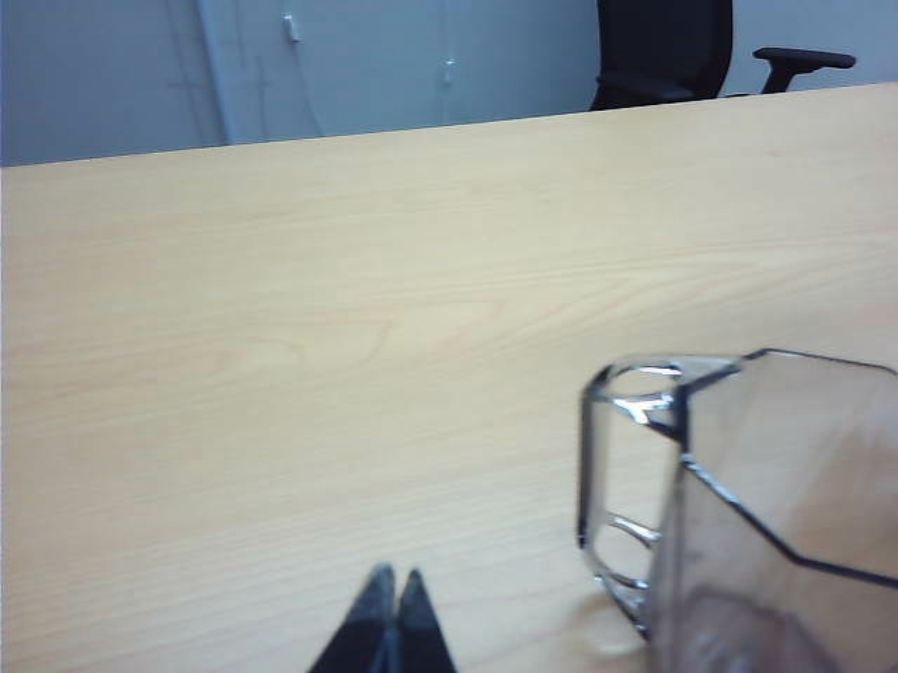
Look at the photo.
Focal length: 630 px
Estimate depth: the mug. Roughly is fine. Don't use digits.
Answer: one hundred thirty-seven millimetres
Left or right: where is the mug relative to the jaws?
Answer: right
